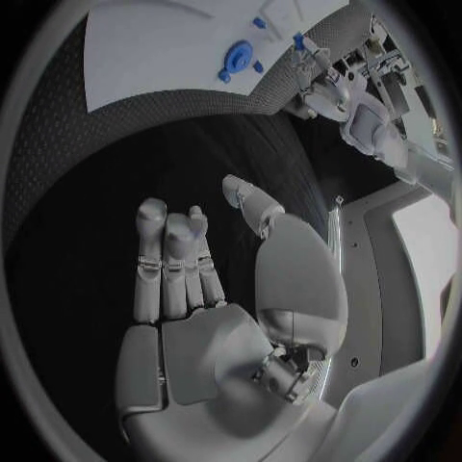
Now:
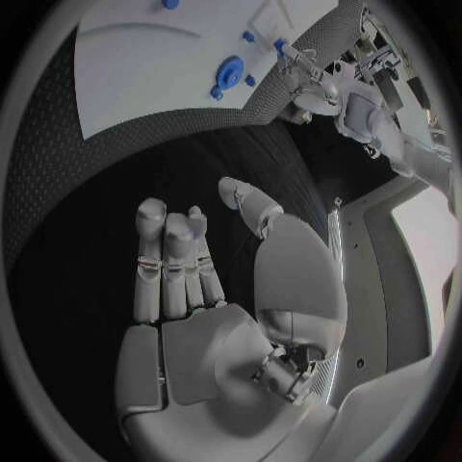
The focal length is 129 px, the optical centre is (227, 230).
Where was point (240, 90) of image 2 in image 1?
[247, 76]
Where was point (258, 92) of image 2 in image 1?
[265, 81]
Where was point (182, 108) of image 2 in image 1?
[189, 88]
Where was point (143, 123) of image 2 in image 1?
[149, 100]
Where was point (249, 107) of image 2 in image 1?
[256, 95]
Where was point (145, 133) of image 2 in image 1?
[150, 110]
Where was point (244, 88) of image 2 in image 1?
[252, 73]
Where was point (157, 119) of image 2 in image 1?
[163, 97]
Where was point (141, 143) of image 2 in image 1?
[146, 121]
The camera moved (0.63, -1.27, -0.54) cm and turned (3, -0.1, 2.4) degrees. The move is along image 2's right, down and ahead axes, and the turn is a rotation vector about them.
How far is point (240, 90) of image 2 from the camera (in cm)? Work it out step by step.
In image 1: (247, 76)
Lens distortion: too large to triangulate
Depth by eye ≈ 25.4 cm
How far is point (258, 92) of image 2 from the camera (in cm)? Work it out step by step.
In image 1: (265, 81)
Lens distortion: too large to triangulate
Depth by eye ≈ 31.3 cm
